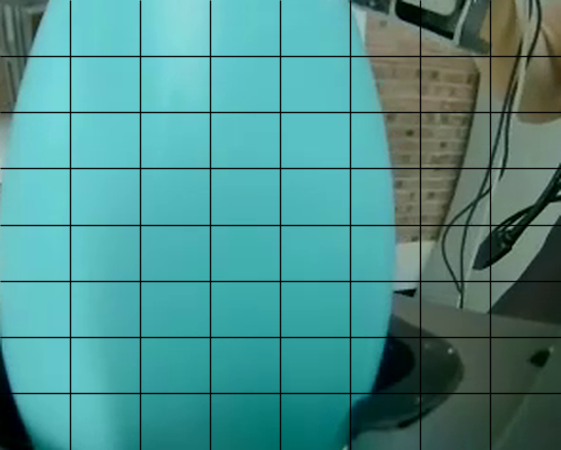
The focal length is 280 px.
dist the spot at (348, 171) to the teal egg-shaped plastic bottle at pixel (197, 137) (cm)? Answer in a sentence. The Euclidean distance from the spot at (348, 171) to the teal egg-shaped plastic bottle at pixel (197, 137) measures 3.2 centimeters.
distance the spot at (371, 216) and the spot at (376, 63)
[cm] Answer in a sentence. The distance separating the spot at (371, 216) and the spot at (376, 63) is roughly 114.4 centimeters.
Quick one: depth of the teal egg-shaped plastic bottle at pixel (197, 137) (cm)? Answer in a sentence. The teal egg-shaped plastic bottle at pixel (197, 137) sits 4.5 centimeters from the camera.
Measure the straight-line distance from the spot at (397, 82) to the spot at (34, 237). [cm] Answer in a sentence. Taking depth into account, the spot at (397, 82) and the spot at (34, 237) are 124.0 centimeters apart.
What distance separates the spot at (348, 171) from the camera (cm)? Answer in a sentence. The spot at (348, 171) has a depth from the camera of 6.0 centimeters.
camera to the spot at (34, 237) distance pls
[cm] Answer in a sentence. The spot at (34, 237) appears at a camera distance of 4.5 centimeters.
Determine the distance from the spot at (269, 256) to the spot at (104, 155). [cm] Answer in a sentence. The direct distance between the spot at (269, 256) and the spot at (104, 155) works out to 3.5 centimeters.
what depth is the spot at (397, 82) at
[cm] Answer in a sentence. The range from the camera to the spot at (397, 82) is 104.2 centimeters.
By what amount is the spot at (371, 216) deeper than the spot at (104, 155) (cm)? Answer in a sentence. From the camera, the spot at (371, 216) is more distant than the spot at (104, 155) by 2.5 centimeters.
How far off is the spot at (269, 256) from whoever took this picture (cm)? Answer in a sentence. Measured from the camera, the spot at (269, 256) is 5.4 centimeters away.
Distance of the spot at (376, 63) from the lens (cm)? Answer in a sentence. The spot at (376, 63) lies at roughly 98.9 centimeters from the camera.
